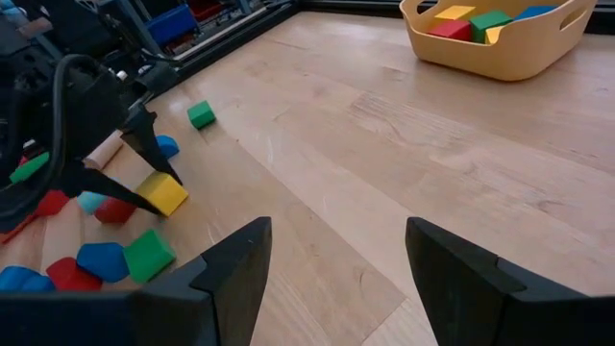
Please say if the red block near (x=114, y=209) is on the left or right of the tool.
left
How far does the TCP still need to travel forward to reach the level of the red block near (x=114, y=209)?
18.8 cm
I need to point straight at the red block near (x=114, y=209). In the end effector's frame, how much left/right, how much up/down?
left: 20.8 cm / down: 8.9 cm
